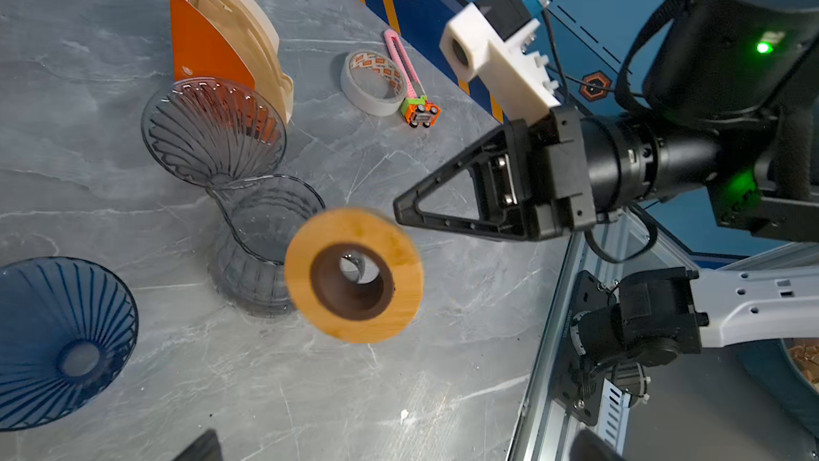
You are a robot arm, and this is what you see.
the tape roll at (363, 312) z distance from camera:
9.0 inches
the tape roll at (363, 312) span across:
3.3 inches
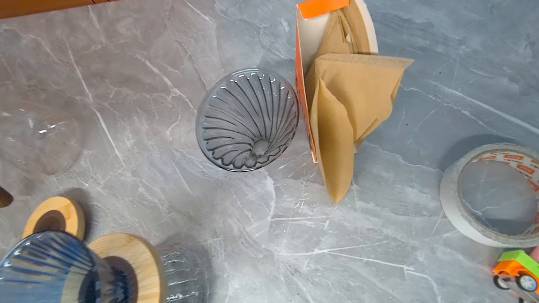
the brown paper coffee filter at (330, 127) z distance from camera:
9.1 inches
